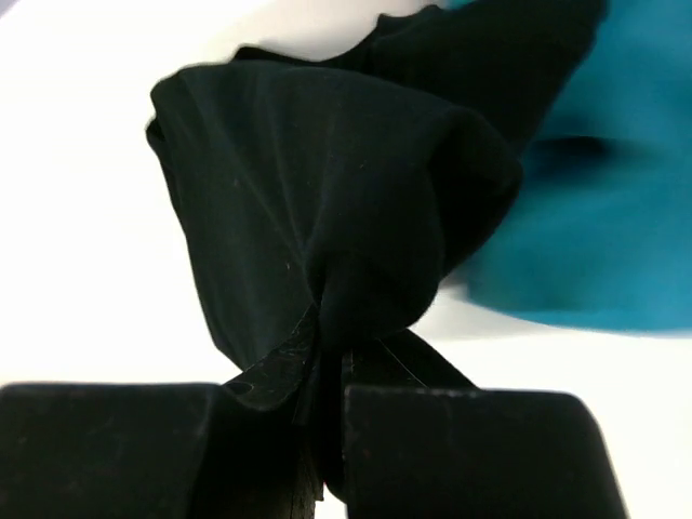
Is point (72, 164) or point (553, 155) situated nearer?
point (553, 155)

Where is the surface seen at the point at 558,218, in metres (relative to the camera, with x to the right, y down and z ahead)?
(0.112, -0.021, 0.233)

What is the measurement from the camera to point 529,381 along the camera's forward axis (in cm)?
32.1

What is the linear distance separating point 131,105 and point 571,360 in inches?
14.76

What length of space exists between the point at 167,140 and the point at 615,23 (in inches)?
10.65

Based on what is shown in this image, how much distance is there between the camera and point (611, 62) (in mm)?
203

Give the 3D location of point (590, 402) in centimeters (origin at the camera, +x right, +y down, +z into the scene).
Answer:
(17.7, 10.9, 31.6)

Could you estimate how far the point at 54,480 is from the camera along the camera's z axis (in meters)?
0.029

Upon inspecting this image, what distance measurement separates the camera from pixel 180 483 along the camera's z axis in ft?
0.096

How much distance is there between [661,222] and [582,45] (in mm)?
99

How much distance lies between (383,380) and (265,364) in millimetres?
25

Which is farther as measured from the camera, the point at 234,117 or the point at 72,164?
the point at 72,164

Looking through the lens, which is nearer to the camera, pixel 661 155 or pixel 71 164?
pixel 661 155

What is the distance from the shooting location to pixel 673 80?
197mm

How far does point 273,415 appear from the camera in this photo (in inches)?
1.66

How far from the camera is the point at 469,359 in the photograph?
1.068 feet

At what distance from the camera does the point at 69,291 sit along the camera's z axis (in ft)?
1.292

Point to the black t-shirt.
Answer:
(303, 194)
